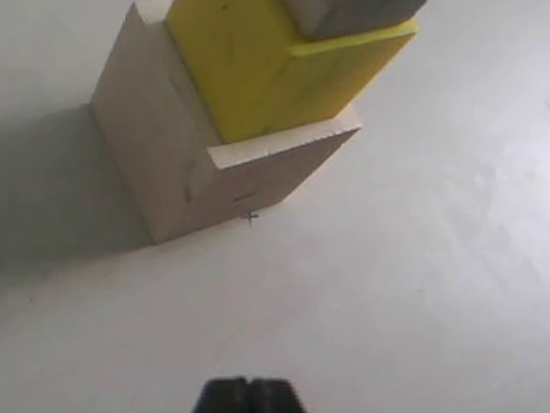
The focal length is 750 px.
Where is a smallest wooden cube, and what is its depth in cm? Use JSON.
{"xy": [191, 181], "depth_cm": 30.9}
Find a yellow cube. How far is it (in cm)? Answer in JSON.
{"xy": [266, 78], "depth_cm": 26.4}
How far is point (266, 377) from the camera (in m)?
0.355
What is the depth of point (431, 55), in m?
0.490
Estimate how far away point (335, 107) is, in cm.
31.5
